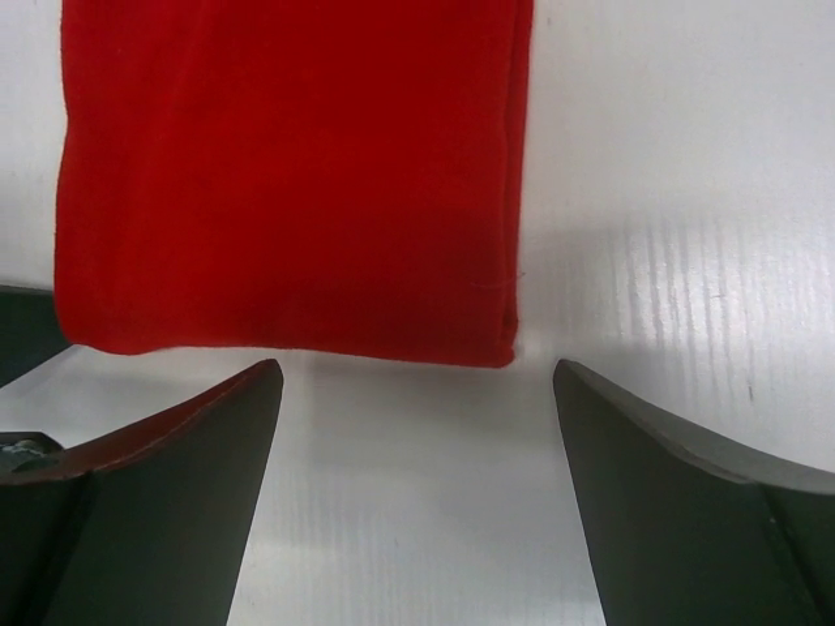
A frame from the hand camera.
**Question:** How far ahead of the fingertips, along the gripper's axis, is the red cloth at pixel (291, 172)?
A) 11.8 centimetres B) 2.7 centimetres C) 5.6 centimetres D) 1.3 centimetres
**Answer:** C

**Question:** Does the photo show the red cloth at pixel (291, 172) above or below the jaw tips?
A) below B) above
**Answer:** B

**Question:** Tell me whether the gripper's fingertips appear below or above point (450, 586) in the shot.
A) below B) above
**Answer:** B

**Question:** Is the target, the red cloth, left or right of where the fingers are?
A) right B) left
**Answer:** B

